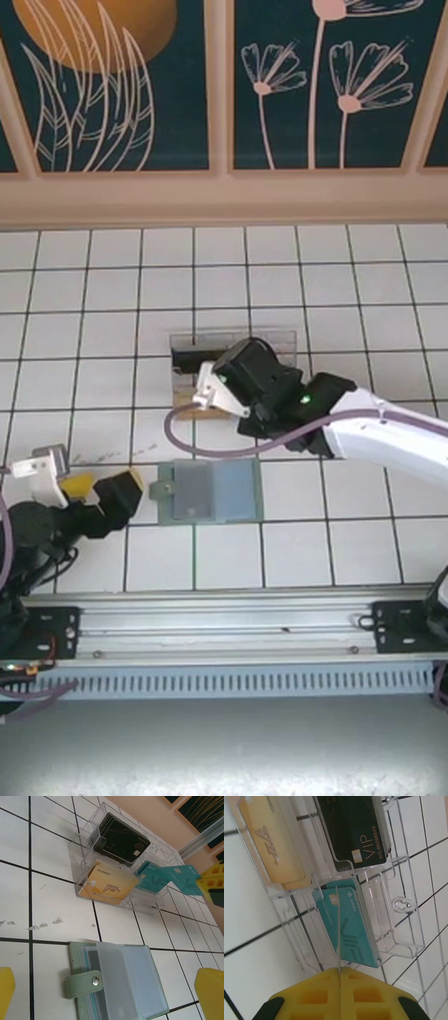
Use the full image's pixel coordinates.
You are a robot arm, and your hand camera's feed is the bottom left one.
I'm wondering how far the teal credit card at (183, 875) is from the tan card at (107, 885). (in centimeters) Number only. 11.6
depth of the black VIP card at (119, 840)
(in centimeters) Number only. 27.8
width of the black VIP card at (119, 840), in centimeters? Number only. 5.5
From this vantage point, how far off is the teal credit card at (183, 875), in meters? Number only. 0.281
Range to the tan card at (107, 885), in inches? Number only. 11.4
